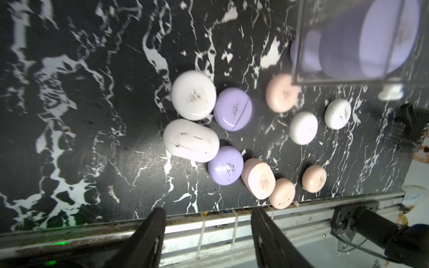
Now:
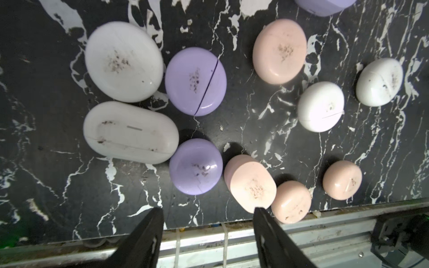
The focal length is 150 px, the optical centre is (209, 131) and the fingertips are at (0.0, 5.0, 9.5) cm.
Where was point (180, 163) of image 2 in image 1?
[219, 162]
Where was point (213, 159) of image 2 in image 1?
[239, 160]
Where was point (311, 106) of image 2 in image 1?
[298, 127]
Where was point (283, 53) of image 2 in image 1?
[285, 95]
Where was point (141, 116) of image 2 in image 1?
[202, 130]
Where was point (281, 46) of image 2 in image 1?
[284, 91]
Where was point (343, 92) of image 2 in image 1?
[316, 118]
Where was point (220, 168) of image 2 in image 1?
[242, 166]
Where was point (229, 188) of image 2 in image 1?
[245, 181]
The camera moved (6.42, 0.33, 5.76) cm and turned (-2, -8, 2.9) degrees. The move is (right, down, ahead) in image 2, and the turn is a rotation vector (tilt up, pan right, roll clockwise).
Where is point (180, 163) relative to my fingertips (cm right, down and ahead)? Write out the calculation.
In image 1: (219, 162)
Lens distortion: small
Without the rotation = (219, 162) rotated by (2, 8, -2.9) degrees = (242, 156)
Shift in x = 242 - 180 = 62 px
Pixels from centre = 242 - 209 = 33 px
Depth = (focal length * move right - pixels from centre * move ahead) / shift = (150 * 6.42 - 33 * 5.76) / 62 = (963 - 190.08) / 62 = 772.92 / 62 = 12.5 cm
Right of the camera ~ -2.4 cm
Down from the camera ~ 2.5 cm
Offset = (right, down, depth) - fingertips = (-2.4, 2.5, 12.5) - (0.0, 5.0, 9.5) = (-2.4, -2.5, 3.0) cm
If I closed now, would that point be between the fingertips? no
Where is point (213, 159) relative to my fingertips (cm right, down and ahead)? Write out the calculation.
In image 1: (239, 160)
Lens distortion: small
Without the rotation = (239, 160) rotated by (2, 8, -2.9) degrees = (263, 153)
Shift in x = 263 - 213 = 50 px
Pixels from centre = 263 - 209 = 54 px
Depth = (focal length * move right - pixels from centre * move ahead) / shift = (150 * 6.42 - 54 * 5.76) / 50 = (963 - 311.04) / 50 = 651.96 / 50 = 13.0 cm
Right of the camera = (x - centre x) * depth / focal length = (213 - 209) * 13.0 / 150 = 0.3 cm
Down from the camera = (y - centre y) * depth / focal length = (159 - 131) * 13.0 / 150 = 2.4 cm
Offset = (right, down, depth) - fingertips = (0.3, 2.4, 13.0) - (0.0, 5.0, 9.5) = (0.3, -2.6, 3.5) cm
If I closed now, would that point be between the fingertips? no
